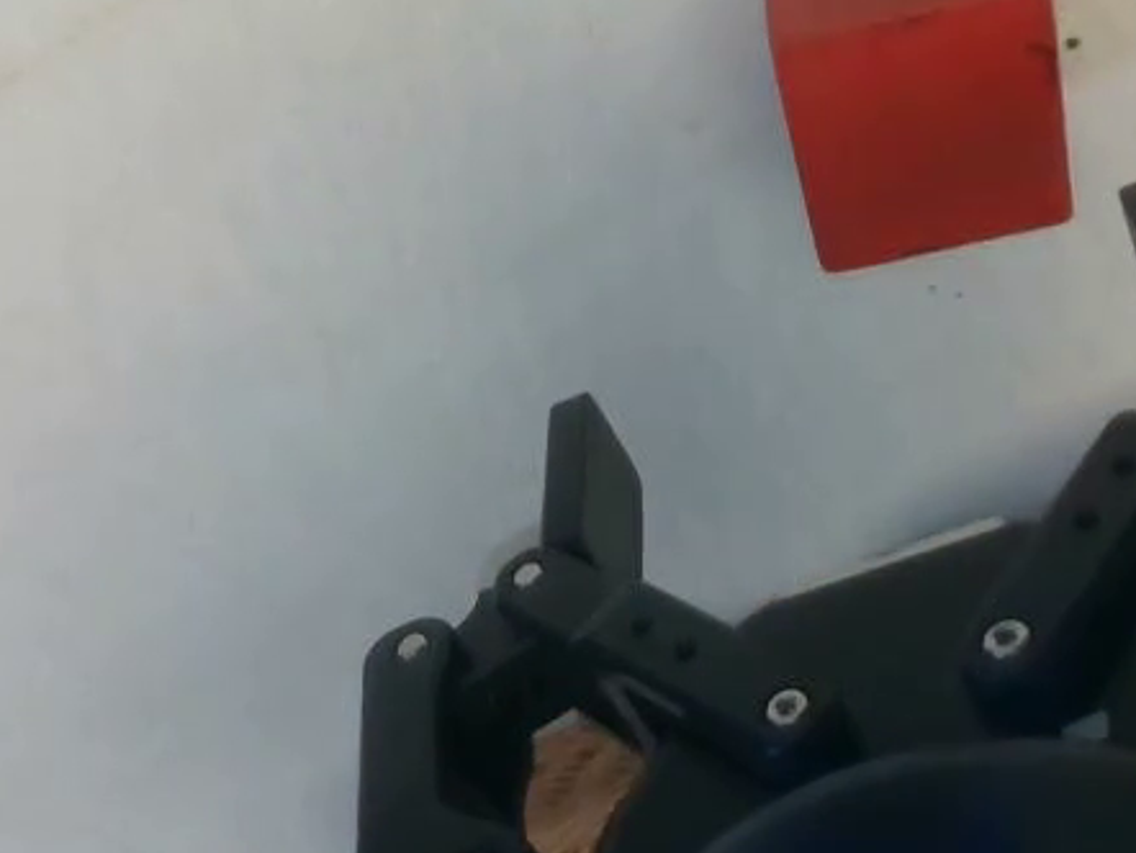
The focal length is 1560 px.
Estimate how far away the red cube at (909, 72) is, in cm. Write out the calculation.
Real size ≈ 4.5 cm
Edge pixels: (784, 100), (1055, 40)
Size in pixels = √((1055 − 784)² + (100 − 40)²) = 278 px
Distance = focal length × real size / size in pixels = 1560 × 4.5 / 278 = 25.3 cm
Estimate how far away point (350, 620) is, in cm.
43.6
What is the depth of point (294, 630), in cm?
43.9
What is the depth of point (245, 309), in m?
0.362
